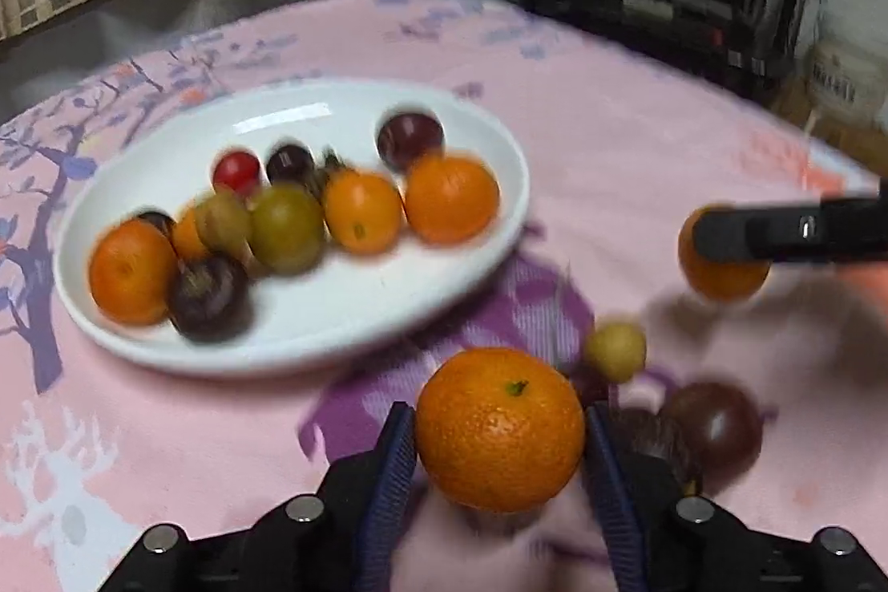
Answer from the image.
If the robot was trying to centre the red cherry tomato at (x=235, y=170), did its aim overshoot to the right?
yes
Is a left pan the correct fix for the red cherry tomato at (x=235, y=170) being off-centre?
yes
If y grows downward from the top of the photo, does the orange at (x=498, y=419) have a smaller y than the red cherry tomato at (x=235, y=170)?
no
If the orange at (x=498, y=419) and the red cherry tomato at (x=235, y=170) were towed in a line straight toward the camera, would the red cherry tomato at (x=235, y=170) be in front?
no
